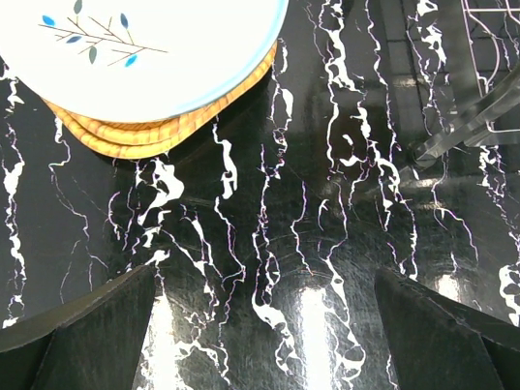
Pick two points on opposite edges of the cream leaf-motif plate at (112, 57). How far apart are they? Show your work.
Real size ~ 16.9 cm
Edge pixels: (3, 58), (262, 58)
Size in the image = 262 - 3 = 259 px
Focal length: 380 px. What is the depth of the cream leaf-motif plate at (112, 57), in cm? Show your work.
Distance from the camera = focal length * real size / size in the image = 380 * 16.9 / 259 = 24.8 cm
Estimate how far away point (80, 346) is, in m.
0.090
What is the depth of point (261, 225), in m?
0.322
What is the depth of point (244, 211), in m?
0.322
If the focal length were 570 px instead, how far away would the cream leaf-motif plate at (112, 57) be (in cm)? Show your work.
Distance from the camera = focal length * real size / size in the image = 570 * 16.9 / 259 = 37.2 cm
